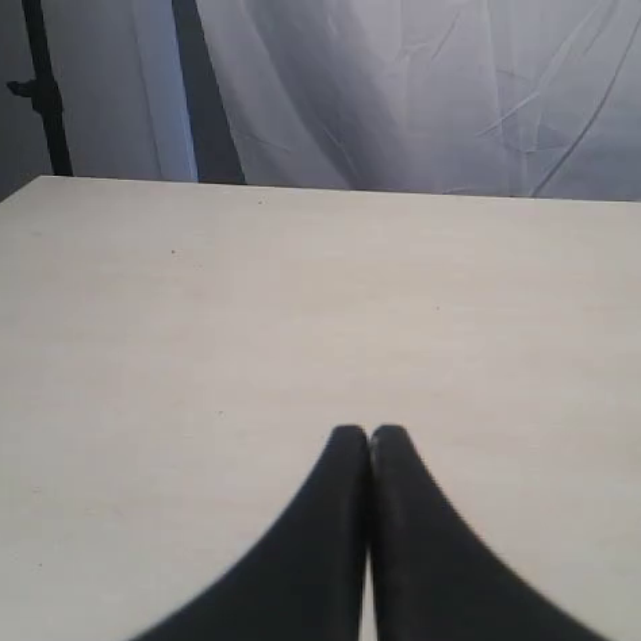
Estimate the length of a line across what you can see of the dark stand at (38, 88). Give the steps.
Actual size ~ 4.6 cm
Opposite edges: (16, 94), (57, 85)
Size in pixels = sqrt((57 - 16)**2 + (94 - 85)**2) = 42 px
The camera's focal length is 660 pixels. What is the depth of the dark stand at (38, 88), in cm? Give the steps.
Distance from the camera = focal length * actual size / size in pixels = 660 * 4.6 / 42 = 72.3 cm
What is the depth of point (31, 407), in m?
0.39
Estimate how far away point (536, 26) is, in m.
0.66
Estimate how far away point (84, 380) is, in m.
0.41
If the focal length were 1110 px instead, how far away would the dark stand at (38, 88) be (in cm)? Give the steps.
Distance from the camera = focal length * actual size / size in pixels = 1110 * 4.6 / 42 = 121.6 cm
